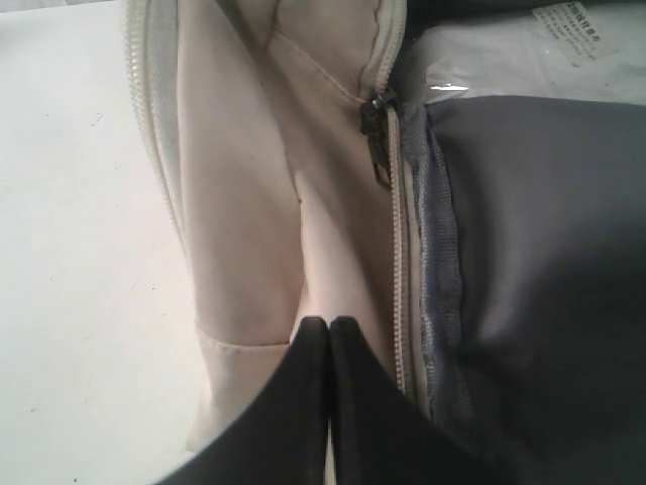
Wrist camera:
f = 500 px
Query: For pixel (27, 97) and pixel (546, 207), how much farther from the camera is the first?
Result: 37.7 cm
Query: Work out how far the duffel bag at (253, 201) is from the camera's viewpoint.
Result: 13.5 cm
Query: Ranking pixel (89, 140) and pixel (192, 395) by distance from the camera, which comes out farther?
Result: Pixel (89, 140)
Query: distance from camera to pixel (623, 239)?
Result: 11.8 cm
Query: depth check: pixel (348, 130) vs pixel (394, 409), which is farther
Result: Pixel (348, 130)
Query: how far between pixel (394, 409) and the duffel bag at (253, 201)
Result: 7.4 cm
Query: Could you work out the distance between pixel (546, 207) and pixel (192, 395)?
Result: 19.6 cm
